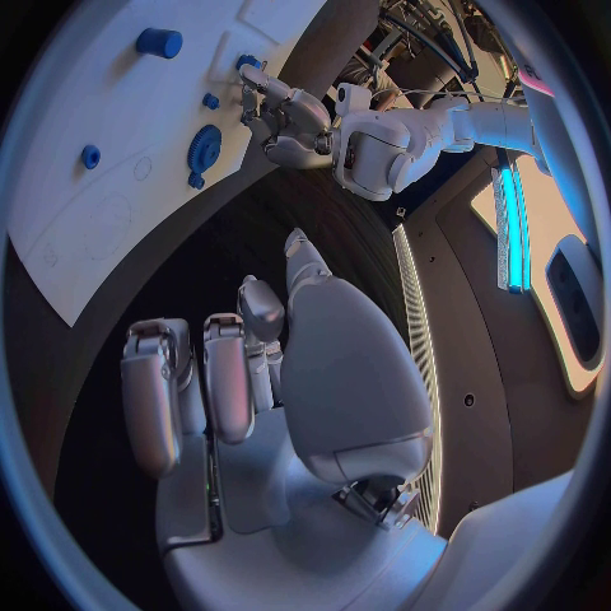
Prompt: Can you measure the spot at (442, 321) to the spot at (195, 183) in metres? Return JSON.
Response: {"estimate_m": 1.83}

Prompt: Can you measure the spot at (162, 200) to the spot at (424, 346) in metres? Return JSON.
Response: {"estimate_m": 1.73}

Prompt: Can you measure the spot at (443, 257) to the spot at (312, 182) in metres? Return JSON.
Response: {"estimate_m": 1.63}

Prompt: Find which of the spot at (312, 182) and the spot at (162, 200) lies farther from the camera. Return JSON.
Response: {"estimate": "spot at (312, 182)"}

Prompt: What's the depth to the spot at (424, 346) in metres? Return JSON.
Response: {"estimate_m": 1.26}

Prompt: Estimate depth: the spot at (195, 183). Measure in metres. Return JSON.
Response: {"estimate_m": 0.21}

Prompt: How far back from the lens is the spot at (443, 257) in metres? Return JSON.
Response: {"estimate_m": 1.56}

Prompt: Tell me which of the spot at (442, 321) and the spot at (413, 318) is more distant from the lens. Return JSON.
Response: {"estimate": "spot at (413, 318)"}

